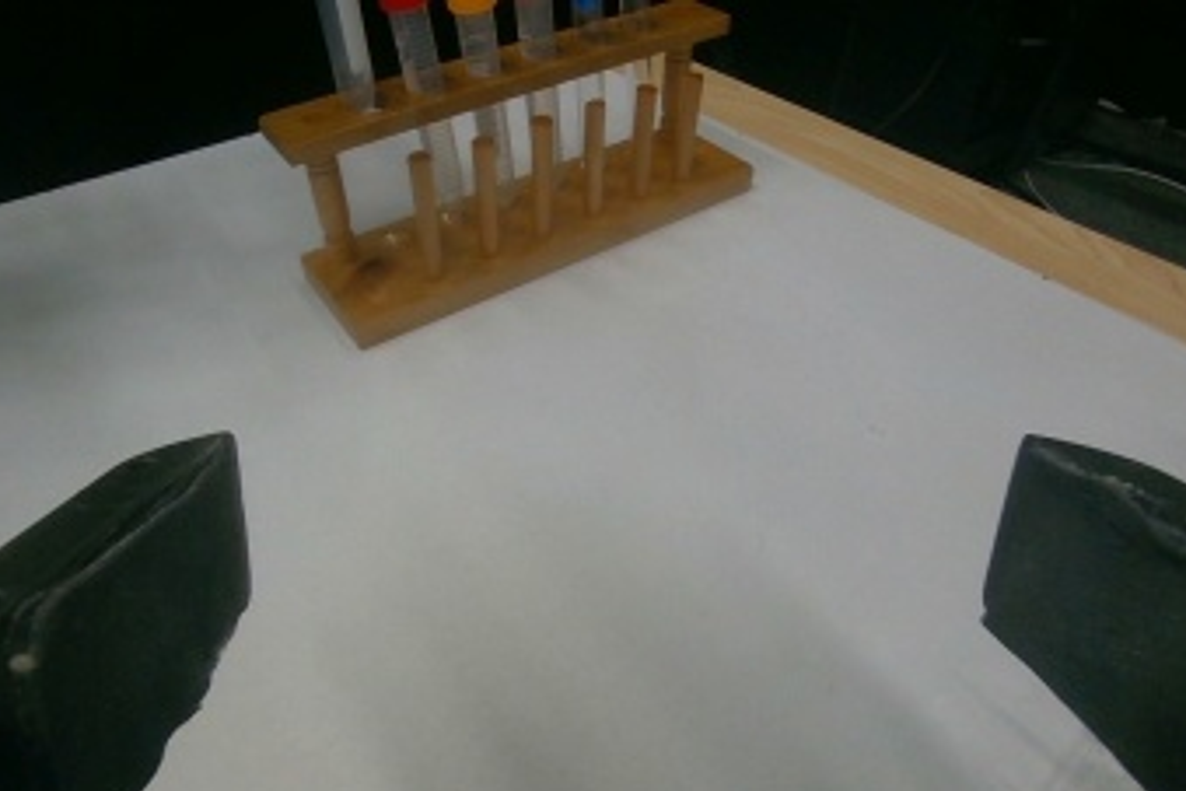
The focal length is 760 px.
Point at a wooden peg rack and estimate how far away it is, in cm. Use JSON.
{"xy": [400, 271], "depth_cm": 35.9}
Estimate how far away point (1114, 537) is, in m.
0.070
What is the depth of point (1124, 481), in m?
0.071
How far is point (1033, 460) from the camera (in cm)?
7.8
